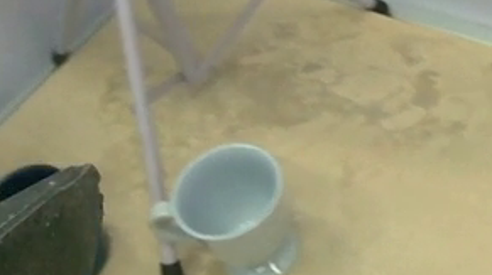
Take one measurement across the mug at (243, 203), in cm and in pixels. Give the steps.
True span ≈ 8.5 cm
Edges: (213, 252), (273, 156)
Span in the image = sqrt((273 - 213)^2 + (252 - 156)^2) = 113 px
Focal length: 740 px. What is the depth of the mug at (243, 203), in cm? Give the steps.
Distance = focal length * true span / span in the image = 740 * 8.5 / 113 = 55.7 cm
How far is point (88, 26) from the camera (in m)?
0.87
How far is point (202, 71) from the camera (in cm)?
74.6
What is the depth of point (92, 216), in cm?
14.2
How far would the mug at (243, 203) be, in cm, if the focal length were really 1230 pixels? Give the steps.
Distance = focal length * true span / span in the image = 1230 * 8.5 / 113 = 92.5 cm
